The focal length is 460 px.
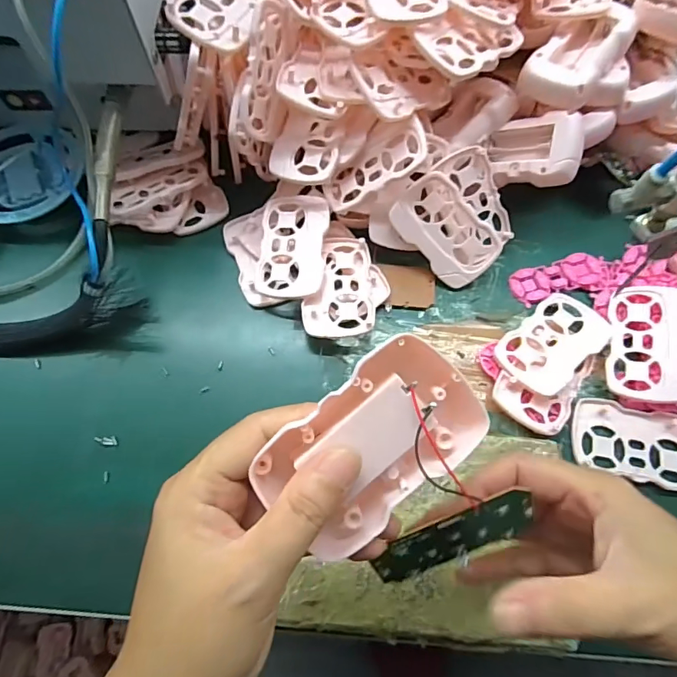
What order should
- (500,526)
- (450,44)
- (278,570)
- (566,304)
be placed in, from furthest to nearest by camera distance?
1. (566,304)
2. (450,44)
3. (500,526)
4. (278,570)

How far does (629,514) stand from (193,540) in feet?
0.577

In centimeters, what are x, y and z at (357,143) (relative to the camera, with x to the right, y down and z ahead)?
(1.4, -15.0, 35.5)

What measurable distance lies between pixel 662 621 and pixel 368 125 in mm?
340

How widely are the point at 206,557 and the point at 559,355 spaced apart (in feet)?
0.949

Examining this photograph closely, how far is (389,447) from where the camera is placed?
0.581 ft

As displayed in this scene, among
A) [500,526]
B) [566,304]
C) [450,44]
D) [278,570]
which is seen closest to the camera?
[278,570]

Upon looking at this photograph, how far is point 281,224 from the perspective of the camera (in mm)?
374

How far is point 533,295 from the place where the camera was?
1.238 ft

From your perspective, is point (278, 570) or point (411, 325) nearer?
point (278, 570)

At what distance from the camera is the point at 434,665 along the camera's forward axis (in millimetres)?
434

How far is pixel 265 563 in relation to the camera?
15.3cm

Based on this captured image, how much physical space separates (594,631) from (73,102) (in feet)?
1.307

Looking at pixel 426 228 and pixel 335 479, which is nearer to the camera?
pixel 335 479

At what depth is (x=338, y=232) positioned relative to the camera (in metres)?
0.391

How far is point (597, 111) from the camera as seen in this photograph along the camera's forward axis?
1.154ft

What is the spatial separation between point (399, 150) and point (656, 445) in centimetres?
28.6

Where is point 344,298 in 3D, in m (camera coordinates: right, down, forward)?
(0.005, -0.032, 0.363)

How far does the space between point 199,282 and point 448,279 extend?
20.5 centimetres

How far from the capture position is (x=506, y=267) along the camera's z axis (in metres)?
0.390

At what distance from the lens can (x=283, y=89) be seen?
1.091ft

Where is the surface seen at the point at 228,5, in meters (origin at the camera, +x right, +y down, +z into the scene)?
(-0.077, -0.232, 0.322)
